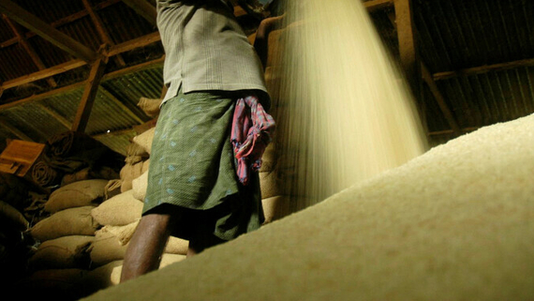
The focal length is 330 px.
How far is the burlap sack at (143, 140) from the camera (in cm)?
255.1
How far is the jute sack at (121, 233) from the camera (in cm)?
227.1
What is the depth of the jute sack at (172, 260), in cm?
202.3
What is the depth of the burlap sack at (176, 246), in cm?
201.6
